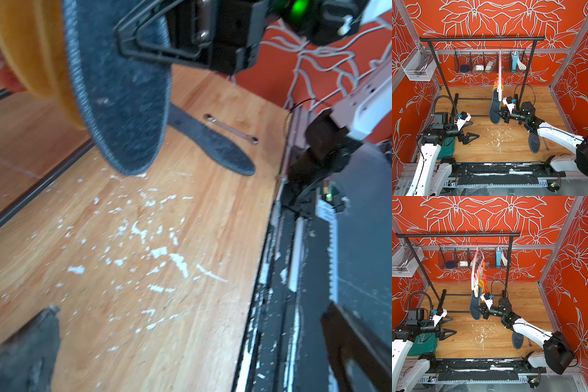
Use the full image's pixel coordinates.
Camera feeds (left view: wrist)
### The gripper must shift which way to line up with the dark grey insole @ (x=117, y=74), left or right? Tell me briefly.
Confirmed: left.

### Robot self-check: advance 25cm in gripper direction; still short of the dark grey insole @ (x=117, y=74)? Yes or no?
no

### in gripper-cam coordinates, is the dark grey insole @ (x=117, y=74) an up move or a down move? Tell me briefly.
Up in the wrist-cam view.

